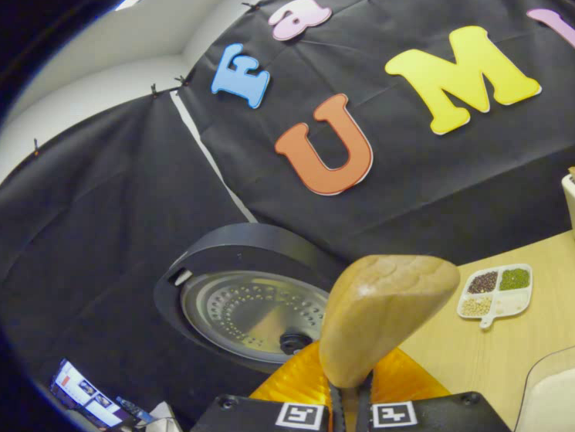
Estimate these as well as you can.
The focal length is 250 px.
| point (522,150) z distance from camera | 39.2 cm |
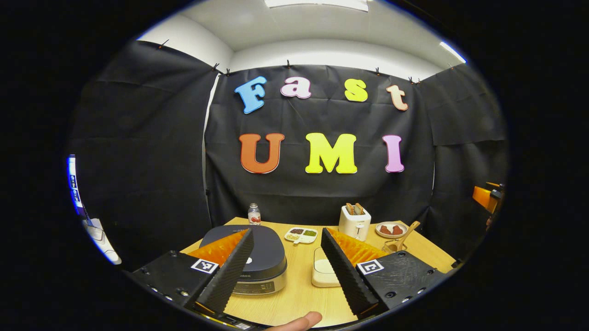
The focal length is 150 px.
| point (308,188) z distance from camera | 88.2 cm |
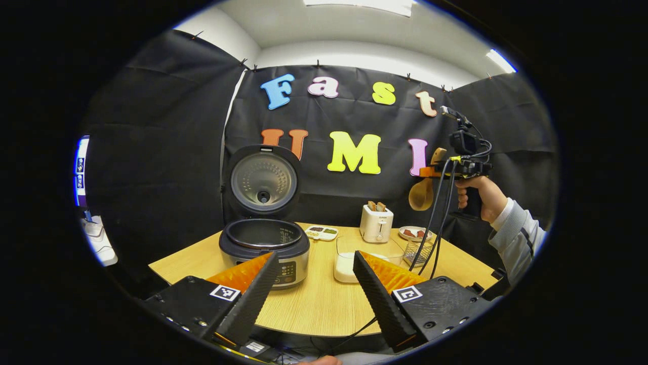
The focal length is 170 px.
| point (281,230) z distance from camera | 46.1 cm |
